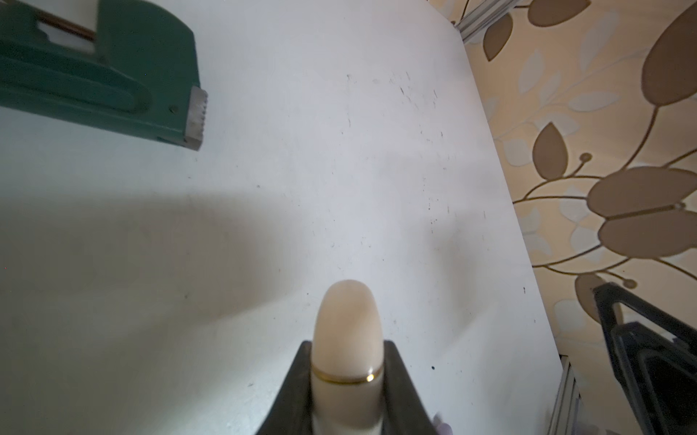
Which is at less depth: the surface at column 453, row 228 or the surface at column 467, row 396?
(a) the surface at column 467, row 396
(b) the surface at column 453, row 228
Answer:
(a) the surface at column 467, row 396
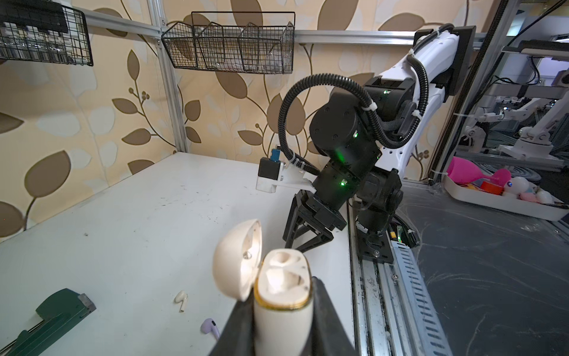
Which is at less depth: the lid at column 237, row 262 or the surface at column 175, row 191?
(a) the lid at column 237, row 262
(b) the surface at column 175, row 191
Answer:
(a) the lid at column 237, row 262
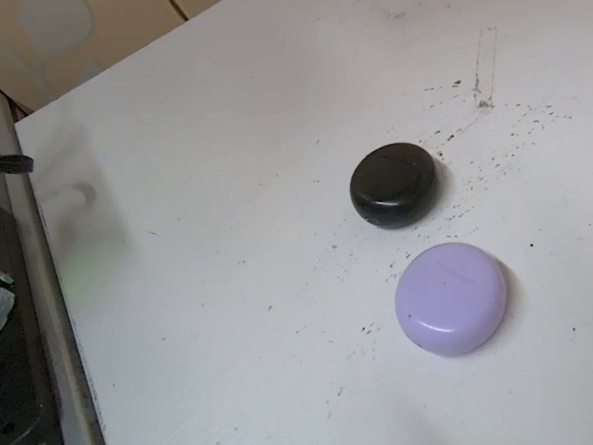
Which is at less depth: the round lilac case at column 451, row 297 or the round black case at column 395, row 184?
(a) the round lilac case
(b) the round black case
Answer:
(a) the round lilac case
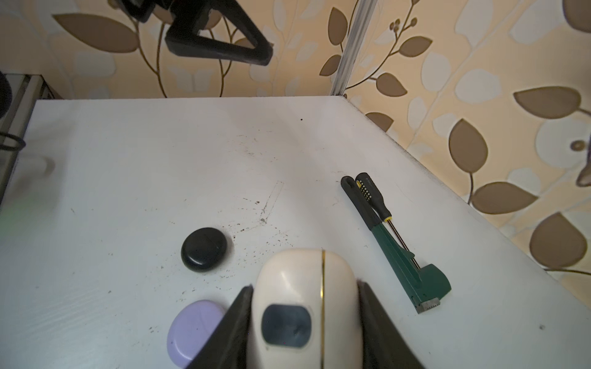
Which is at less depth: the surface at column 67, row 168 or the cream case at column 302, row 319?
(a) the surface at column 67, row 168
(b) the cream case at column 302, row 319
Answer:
(b) the cream case at column 302, row 319
